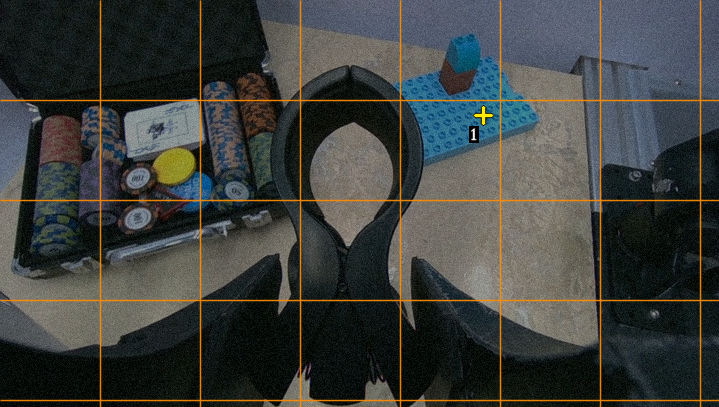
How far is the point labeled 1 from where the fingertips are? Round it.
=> 40 cm
